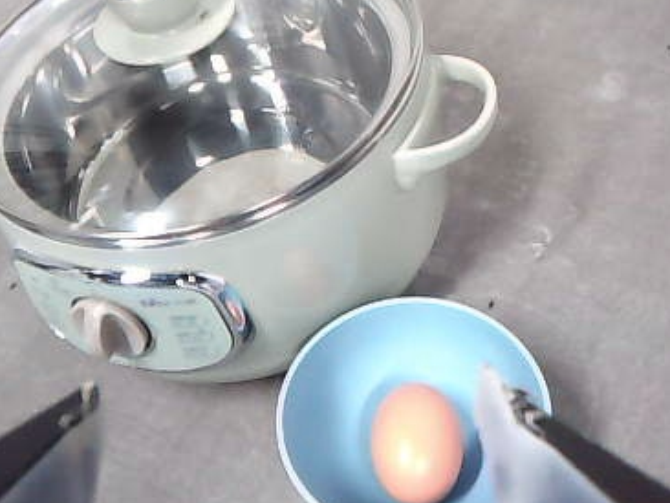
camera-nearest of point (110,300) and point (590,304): Point (110,300).
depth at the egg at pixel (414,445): 370 mm.
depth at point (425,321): 402 mm.
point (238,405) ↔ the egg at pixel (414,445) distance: 112 mm.
